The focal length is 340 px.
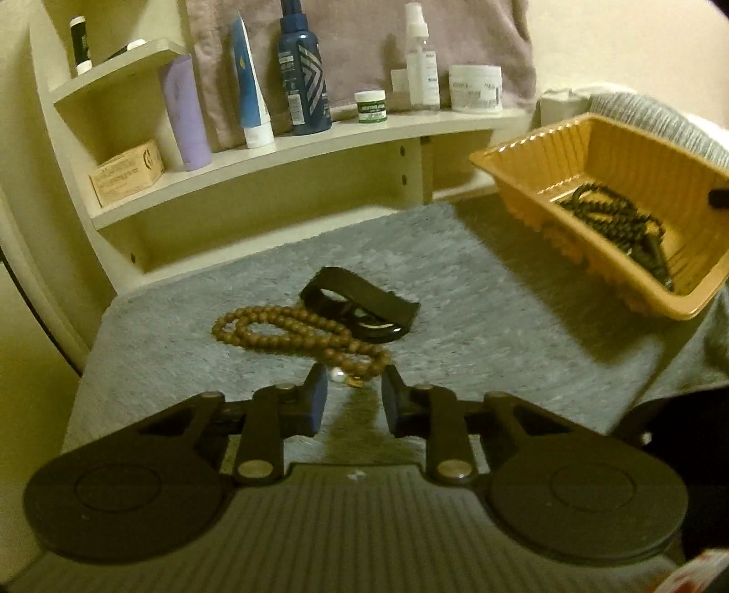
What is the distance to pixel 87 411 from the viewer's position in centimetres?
17.6

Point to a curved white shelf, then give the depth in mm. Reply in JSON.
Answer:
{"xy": [318, 141], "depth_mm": 269}

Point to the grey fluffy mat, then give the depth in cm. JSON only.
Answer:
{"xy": [479, 319], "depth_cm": 20.8}

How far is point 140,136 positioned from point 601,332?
0.44m

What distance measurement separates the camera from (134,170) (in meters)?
0.24

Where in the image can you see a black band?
(364, 303)

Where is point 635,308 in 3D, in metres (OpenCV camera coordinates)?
(0.196, 0.013, 0.180)

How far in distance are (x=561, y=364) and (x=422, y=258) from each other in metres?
0.14

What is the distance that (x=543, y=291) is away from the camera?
8.63 inches

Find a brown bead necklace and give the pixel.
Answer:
[291, 326]

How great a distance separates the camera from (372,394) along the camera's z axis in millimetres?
176

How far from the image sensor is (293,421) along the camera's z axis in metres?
0.09

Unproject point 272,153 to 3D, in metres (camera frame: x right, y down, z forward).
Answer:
(-0.070, -0.113, 0.263)

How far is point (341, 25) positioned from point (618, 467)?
387 millimetres

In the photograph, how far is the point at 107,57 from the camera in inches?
8.48

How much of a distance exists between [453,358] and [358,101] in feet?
0.83

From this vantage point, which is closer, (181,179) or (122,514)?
(122,514)

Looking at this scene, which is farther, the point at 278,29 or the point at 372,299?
the point at 278,29

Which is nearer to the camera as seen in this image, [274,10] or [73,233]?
[274,10]

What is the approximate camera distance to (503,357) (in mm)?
181

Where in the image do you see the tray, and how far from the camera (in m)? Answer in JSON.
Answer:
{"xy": [523, 148], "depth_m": 0.309}

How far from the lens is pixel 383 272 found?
26.3cm
